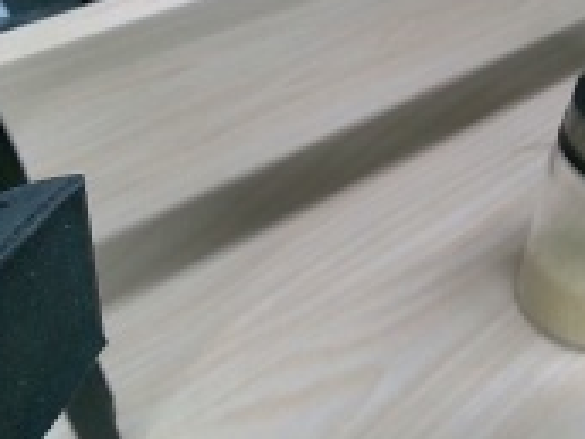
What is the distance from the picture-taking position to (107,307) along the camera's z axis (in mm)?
341

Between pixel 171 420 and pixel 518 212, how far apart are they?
19.4 cm

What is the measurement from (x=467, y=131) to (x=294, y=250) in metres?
0.132

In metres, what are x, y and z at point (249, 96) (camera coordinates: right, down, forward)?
(-0.025, -0.075, 0.448)

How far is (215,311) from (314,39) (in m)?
0.231

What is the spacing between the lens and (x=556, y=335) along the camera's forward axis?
309 millimetres

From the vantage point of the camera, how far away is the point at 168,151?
41.5cm

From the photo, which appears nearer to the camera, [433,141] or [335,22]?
[433,141]

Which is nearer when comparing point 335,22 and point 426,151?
point 426,151

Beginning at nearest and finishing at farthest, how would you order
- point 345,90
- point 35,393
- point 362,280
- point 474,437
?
point 35,393 → point 474,437 → point 362,280 → point 345,90

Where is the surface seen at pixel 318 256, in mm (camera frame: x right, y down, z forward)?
(13, 17, 355)

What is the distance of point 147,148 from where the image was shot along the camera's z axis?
419 mm

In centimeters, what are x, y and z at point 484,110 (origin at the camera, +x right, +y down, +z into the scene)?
(11.5, -6.5, 42.9)

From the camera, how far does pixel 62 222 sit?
0.085 m

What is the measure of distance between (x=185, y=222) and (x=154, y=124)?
0.280 ft

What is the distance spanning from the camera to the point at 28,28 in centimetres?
51.8

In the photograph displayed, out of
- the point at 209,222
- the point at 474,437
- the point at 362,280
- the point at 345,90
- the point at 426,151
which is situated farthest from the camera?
the point at 345,90

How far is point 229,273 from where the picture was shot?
1.150 feet

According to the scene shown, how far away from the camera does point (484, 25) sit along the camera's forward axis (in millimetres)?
497

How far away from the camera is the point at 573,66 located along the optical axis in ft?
1.500

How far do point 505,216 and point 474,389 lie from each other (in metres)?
0.103

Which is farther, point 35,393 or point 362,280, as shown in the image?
point 362,280

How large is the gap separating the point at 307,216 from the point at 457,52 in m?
0.177
